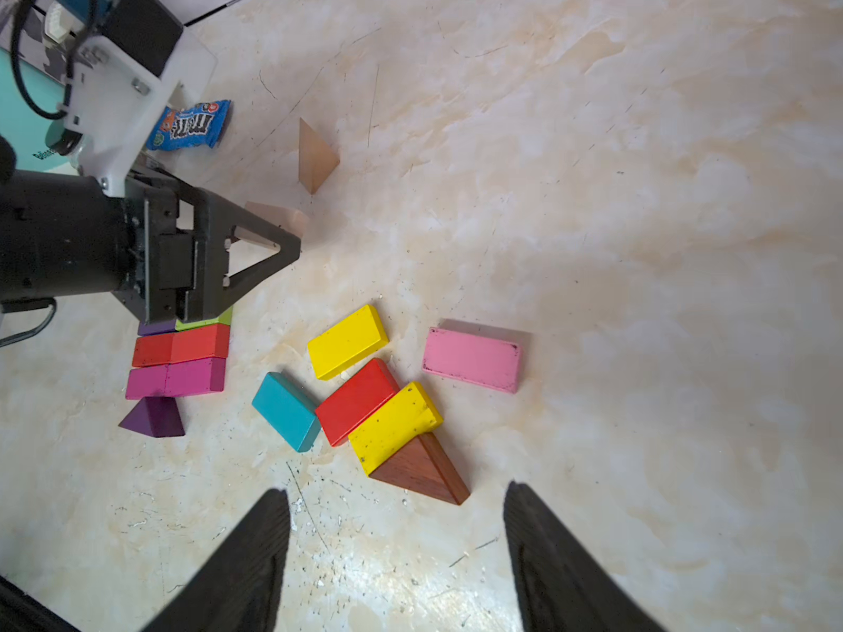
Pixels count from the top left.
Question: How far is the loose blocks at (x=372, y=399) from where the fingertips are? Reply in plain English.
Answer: The distance from the fingertips to the loose blocks at (x=372, y=399) is 15.9 cm.

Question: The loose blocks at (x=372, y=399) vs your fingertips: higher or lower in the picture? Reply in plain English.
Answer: The loose blocks at (x=372, y=399) is higher in the picture.

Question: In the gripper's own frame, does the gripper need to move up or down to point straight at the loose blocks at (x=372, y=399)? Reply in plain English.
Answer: For pointing at the loose blocks at (x=372, y=399), the required vertical shift in gripper coordinates is down.

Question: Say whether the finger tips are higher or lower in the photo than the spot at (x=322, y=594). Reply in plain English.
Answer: The finger tips are higher in the photo.

